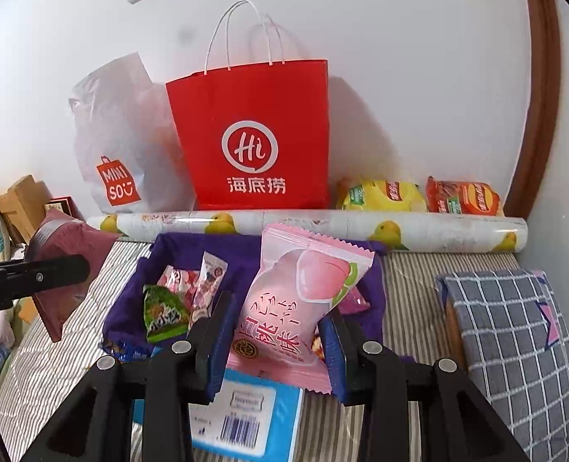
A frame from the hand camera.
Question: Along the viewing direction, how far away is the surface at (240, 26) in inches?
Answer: 13.1 inches

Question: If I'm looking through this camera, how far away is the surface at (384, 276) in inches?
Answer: 14.1 inches

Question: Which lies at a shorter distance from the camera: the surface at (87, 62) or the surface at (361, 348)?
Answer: The surface at (361, 348)

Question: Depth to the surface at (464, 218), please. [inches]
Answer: 13.3 inches

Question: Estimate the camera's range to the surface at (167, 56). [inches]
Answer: 14.5 inches

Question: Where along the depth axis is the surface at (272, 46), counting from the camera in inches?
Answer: 14.0 inches

